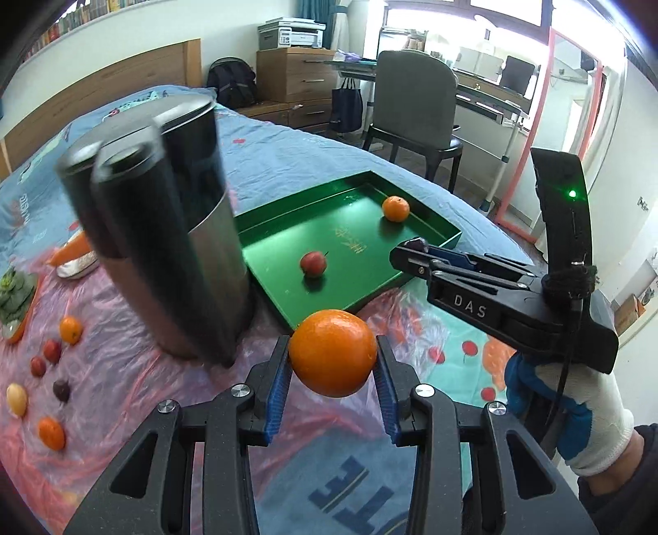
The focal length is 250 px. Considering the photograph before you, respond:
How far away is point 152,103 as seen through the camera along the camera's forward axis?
123mm

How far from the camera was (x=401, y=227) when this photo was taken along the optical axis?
39.8 centimetres

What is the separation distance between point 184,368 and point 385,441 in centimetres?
21.8

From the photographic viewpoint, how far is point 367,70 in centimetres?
106.8

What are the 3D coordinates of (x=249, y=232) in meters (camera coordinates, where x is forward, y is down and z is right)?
(0.371, -0.070, -0.123)

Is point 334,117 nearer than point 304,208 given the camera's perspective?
No

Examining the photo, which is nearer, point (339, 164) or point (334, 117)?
point (339, 164)

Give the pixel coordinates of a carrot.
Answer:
(76, 253)

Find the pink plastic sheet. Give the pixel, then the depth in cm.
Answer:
[123, 370], 20.5 cm

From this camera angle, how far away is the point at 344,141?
1.932m

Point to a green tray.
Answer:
[362, 300]

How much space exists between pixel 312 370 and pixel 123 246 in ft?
0.302

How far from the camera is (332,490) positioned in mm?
166

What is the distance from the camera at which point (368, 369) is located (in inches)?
3.80

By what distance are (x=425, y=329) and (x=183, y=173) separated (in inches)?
10.96

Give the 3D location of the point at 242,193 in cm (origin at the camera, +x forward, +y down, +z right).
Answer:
(43.2, -15.7, -16.4)

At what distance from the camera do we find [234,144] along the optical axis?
0.629 m

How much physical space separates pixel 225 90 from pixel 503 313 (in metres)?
1.779

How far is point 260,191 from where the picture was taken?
17.23 inches

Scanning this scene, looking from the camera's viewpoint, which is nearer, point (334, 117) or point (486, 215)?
point (486, 215)
